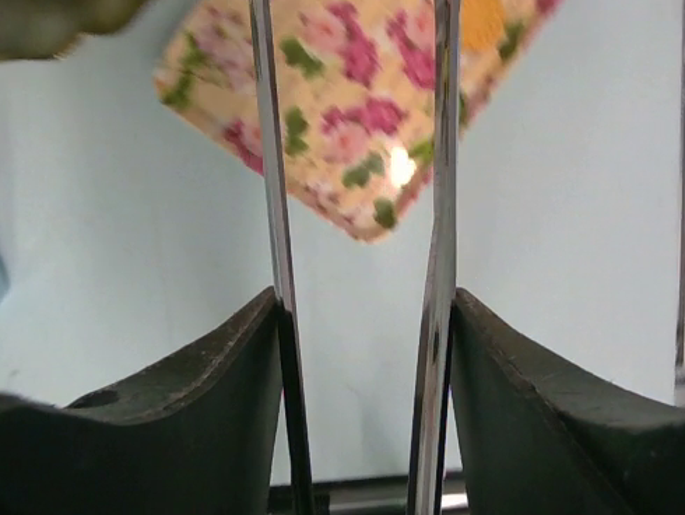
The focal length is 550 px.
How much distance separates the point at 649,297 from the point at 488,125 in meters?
0.204

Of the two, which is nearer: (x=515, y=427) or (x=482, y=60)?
(x=515, y=427)

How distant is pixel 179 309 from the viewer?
44.7 cm

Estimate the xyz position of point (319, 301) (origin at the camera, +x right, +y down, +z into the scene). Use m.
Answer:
(-0.018, 0.035, 0.448)

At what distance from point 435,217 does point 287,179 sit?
122 mm

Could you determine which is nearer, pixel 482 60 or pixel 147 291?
pixel 482 60

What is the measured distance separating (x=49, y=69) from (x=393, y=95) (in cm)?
25.9

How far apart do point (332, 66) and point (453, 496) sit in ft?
1.218

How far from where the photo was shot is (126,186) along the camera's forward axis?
1.406ft

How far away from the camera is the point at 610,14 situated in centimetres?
41.1

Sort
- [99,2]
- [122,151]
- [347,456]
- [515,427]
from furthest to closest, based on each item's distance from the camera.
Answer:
[347,456] → [122,151] → [99,2] → [515,427]

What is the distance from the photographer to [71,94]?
415mm

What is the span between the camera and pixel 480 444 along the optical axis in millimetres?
104

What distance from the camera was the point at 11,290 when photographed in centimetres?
44.1

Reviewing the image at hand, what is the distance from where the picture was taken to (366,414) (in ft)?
1.533

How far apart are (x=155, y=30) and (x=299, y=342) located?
265 millimetres

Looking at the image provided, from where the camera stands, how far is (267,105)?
0.417 m

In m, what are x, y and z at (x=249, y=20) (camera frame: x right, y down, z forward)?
(-0.069, -0.178, 0.406)

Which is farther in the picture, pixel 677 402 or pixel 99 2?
pixel 677 402

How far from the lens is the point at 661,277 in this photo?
1.476 feet

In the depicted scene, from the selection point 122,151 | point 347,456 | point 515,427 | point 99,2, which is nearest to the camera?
point 515,427

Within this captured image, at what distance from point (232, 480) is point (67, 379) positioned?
0.423 meters

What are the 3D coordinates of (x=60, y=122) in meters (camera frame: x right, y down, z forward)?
(-0.213, -0.103, 0.419)
